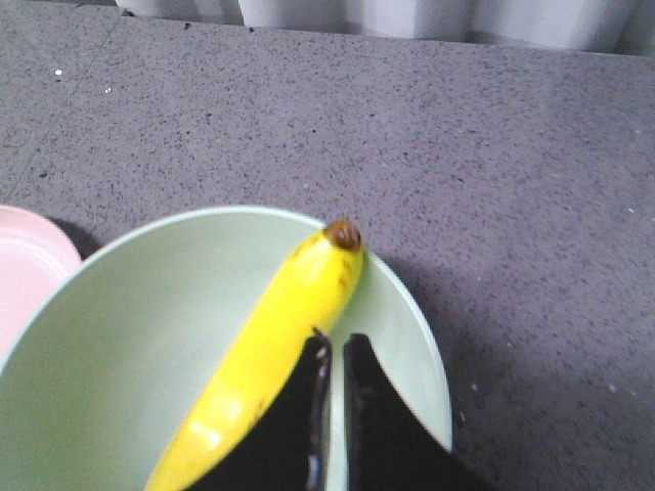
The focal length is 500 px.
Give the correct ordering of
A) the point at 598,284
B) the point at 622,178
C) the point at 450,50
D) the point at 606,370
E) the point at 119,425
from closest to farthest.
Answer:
the point at 119,425
the point at 606,370
the point at 598,284
the point at 622,178
the point at 450,50

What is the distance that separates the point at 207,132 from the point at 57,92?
0.15 m

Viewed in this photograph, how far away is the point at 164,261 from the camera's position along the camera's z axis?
0.26m

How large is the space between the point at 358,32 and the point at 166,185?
9.09 inches

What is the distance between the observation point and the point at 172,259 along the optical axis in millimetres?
260

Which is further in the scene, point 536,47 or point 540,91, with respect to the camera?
point 536,47

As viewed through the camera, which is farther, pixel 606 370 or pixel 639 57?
pixel 639 57

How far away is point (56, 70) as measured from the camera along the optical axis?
44.8 cm

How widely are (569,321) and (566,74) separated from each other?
21.4cm

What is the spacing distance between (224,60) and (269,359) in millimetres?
306

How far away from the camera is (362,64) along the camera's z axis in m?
0.43

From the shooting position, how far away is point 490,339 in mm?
303

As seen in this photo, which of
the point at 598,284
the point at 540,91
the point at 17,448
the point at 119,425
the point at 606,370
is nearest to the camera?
the point at 17,448

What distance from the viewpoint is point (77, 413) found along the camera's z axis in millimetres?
247

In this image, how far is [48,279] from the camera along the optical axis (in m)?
0.33

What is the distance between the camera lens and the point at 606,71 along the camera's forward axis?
1.333 feet

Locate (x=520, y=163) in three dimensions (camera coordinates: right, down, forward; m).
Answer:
(0.138, -0.052, 0.367)

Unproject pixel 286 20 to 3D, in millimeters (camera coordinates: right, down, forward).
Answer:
(-42, -198, 467)

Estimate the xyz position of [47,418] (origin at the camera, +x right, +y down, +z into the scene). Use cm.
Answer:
(-13.1, 8.5, 23.4)

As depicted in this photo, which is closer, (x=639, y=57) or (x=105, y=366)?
(x=105, y=366)

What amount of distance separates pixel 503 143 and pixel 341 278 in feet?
0.73

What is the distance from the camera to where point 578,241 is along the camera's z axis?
0.33 metres

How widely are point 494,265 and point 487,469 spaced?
122 mm
